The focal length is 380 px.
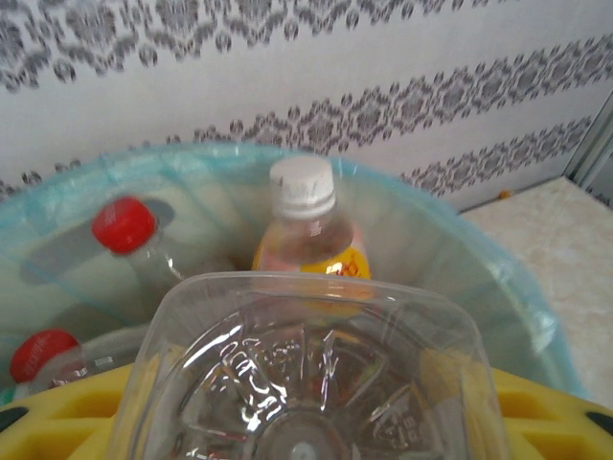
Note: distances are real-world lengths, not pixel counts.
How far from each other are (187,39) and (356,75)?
0.550ft

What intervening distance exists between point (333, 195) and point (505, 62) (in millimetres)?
399

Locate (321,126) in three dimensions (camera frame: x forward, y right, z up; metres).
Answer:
(0.400, 0.023, 0.114)

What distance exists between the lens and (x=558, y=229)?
0.575m

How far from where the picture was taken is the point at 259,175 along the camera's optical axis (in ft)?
0.708

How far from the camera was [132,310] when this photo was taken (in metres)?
0.242

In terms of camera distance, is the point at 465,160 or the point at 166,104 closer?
the point at 166,104

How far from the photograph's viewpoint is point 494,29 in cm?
40.8

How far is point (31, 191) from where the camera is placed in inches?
7.46

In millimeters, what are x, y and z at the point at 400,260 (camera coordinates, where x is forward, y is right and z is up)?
(209, 56, -15)

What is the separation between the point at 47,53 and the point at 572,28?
55.7 centimetres

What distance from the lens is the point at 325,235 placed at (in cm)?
18.2

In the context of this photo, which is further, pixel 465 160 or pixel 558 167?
pixel 558 167

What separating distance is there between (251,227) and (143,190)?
69 mm

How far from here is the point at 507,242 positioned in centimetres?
55.8

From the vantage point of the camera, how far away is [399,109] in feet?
1.410

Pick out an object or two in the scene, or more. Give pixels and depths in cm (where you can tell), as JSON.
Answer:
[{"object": "orange label", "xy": [335, 262], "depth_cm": 17.9}, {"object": "white-capped bottle", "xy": [305, 216], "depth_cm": 17.5}, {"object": "clear bottle", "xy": [306, 384]}]

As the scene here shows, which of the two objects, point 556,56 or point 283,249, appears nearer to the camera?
point 283,249
